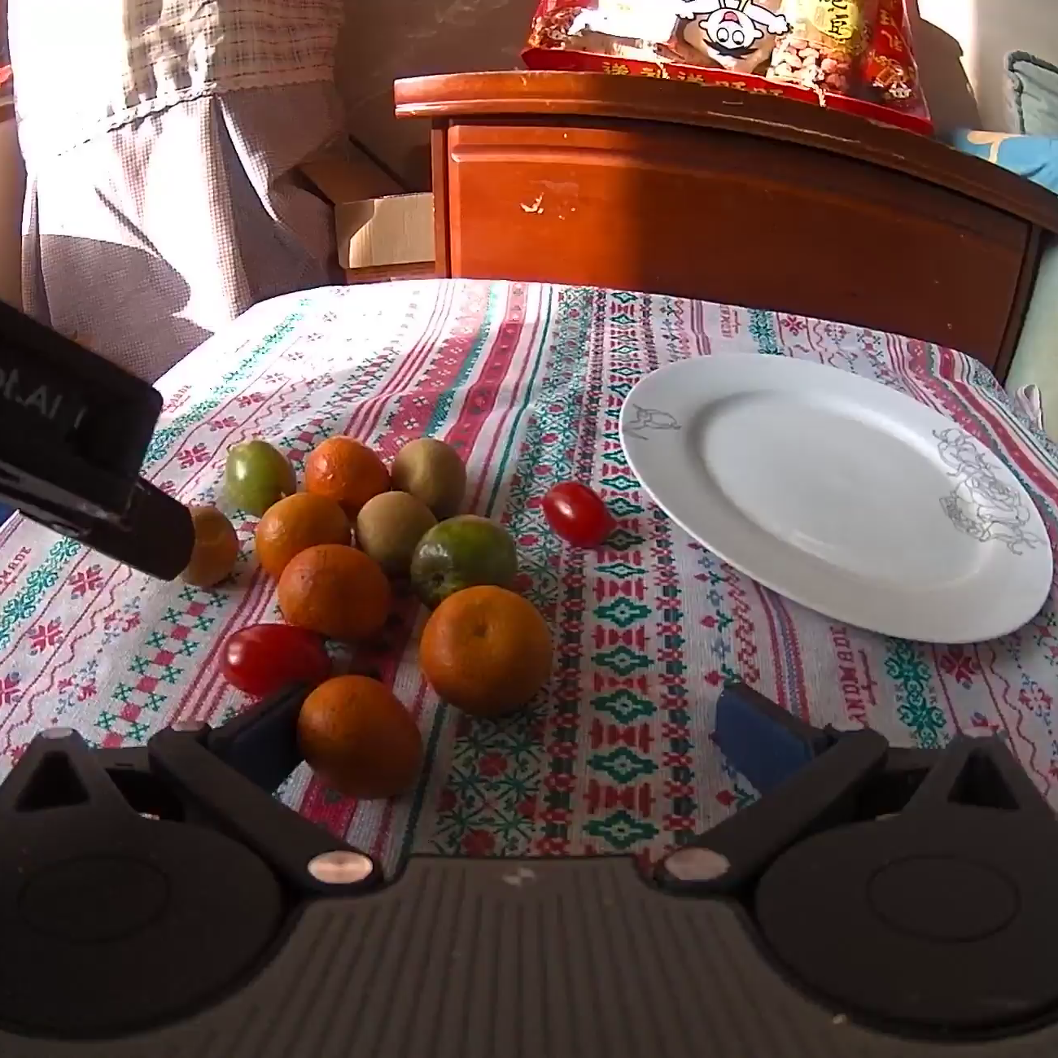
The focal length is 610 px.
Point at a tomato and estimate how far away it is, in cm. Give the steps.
Position in the image: (577, 516)
Endpoints: (551, 488), (603, 540)
Size in the image = sqrt((603 - 551)^2 + (540 - 488)^2) = 74 px
Actual size ≈ 2.6 cm
Distance = focal length * actual size / size in the image = 610 * 2.6 / 74 = 21.4 cm
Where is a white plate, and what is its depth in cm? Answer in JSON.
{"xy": [849, 497], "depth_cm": 22.5}
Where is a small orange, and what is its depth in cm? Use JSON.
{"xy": [306, 519], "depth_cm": 17.7}
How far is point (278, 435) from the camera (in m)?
0.257
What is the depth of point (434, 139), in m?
0.356
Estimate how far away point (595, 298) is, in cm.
37.2
